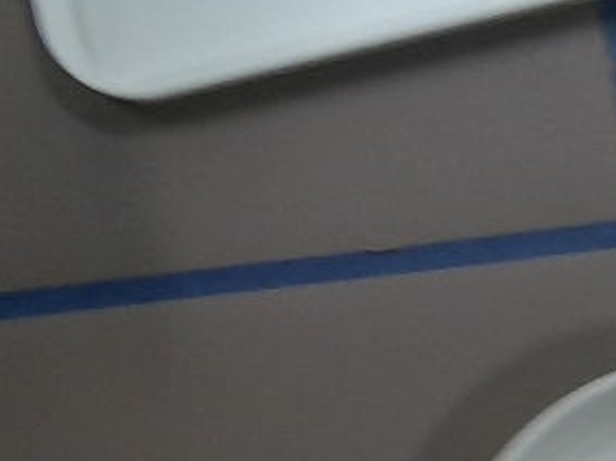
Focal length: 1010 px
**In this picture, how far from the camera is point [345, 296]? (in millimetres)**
362 millimeters.

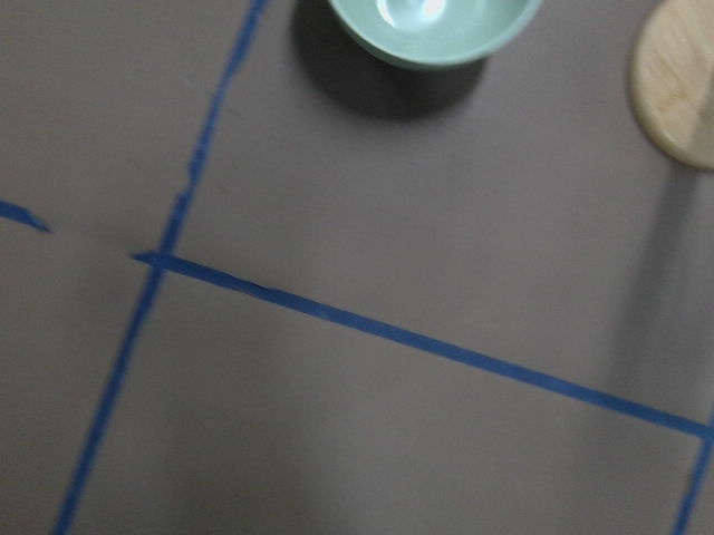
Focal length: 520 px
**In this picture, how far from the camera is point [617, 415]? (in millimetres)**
355 millimeters.

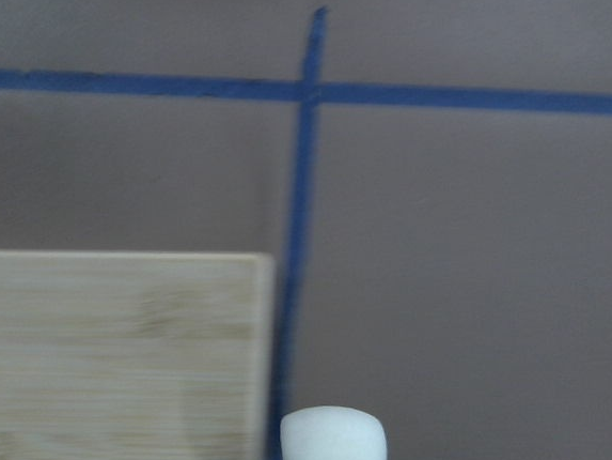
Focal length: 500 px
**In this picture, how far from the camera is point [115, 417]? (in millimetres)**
202 millimeters.

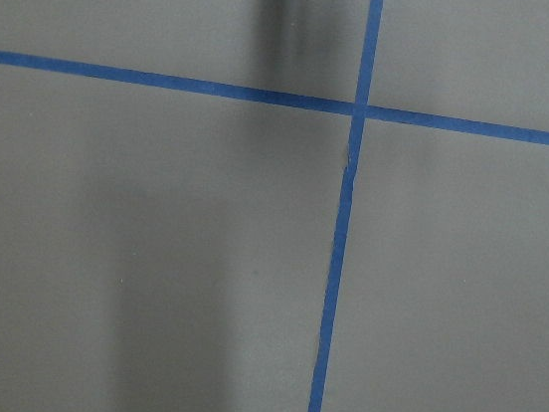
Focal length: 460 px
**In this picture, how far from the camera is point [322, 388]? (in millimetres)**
367 millimeters.

